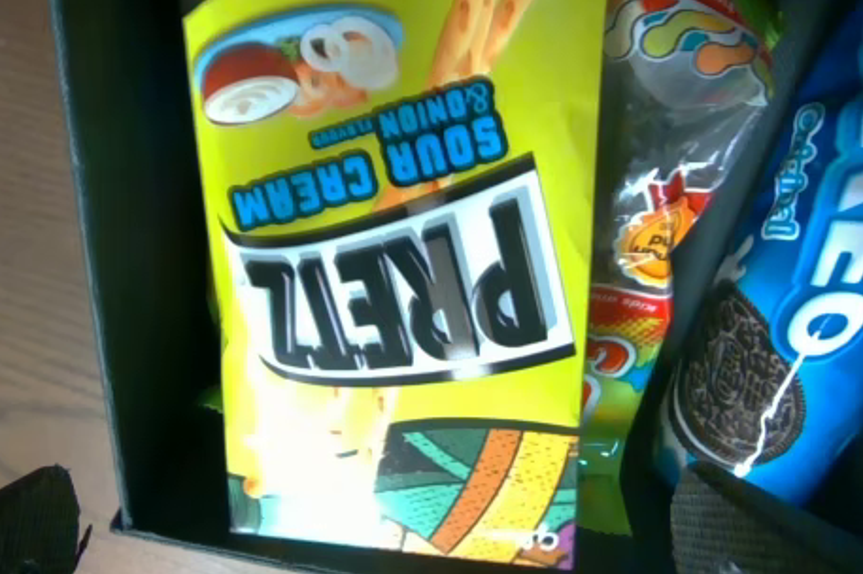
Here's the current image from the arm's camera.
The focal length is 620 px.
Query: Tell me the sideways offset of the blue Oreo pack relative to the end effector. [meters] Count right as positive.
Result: +0.11
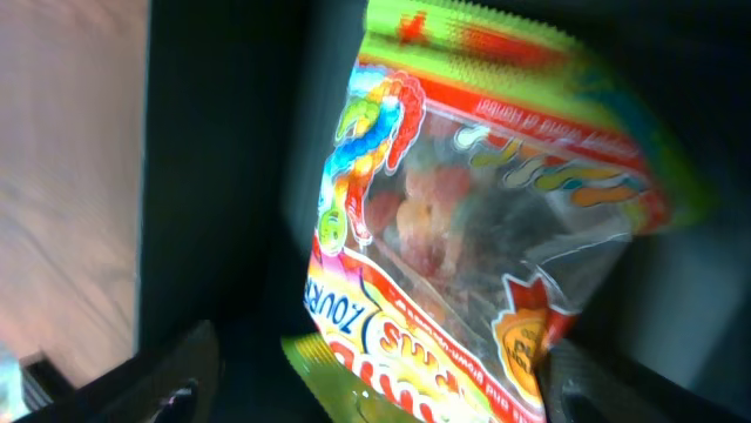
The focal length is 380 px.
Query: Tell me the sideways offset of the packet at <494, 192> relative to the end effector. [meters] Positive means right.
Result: +0.04
